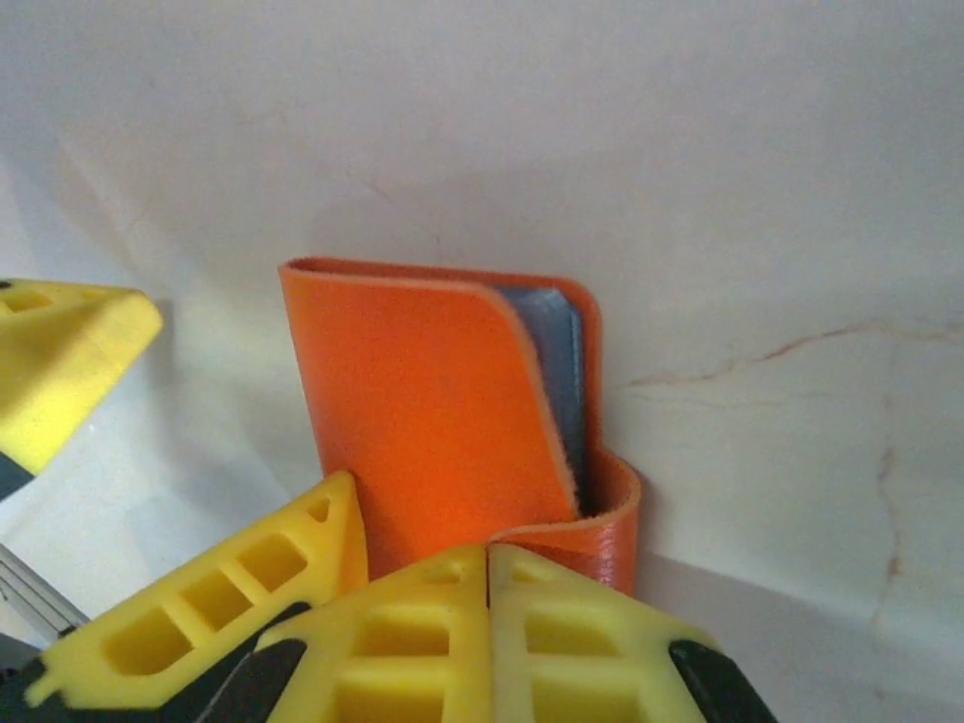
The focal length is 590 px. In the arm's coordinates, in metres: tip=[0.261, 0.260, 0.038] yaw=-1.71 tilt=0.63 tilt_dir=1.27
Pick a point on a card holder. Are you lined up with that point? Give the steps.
Card holder: pixel (422, 408)
Spot straight below the gripper: (530, 532)
Offset right in the image ≈ -0.023 m
Offset up in the image ≈ 0.018 m
Image right, in the arm's axes = (cos(yaw), sin(yaw)) = (cos(-1.71), sin(-1.71)) = (-0.139, -0.990)
Image up, in the arm's axes = (-sin(yaw), cos(yaw)) = (0.990, -0.139)
Move = offset right · image right + offset up · image up = -0.023 · (-0.139, -0.990) + 0.018 · (0.990, -0.139) = (0.021, 0.020) m
New position = tip + move = (0.261, 0.260) + (0.021, 0.020) = (0.282, 0.280) m
Length of the move = √(0.021² + 0.020²) = 0.029 m
Lined up (within 0.02 m)? 0.029 ≥ 0.02, so no
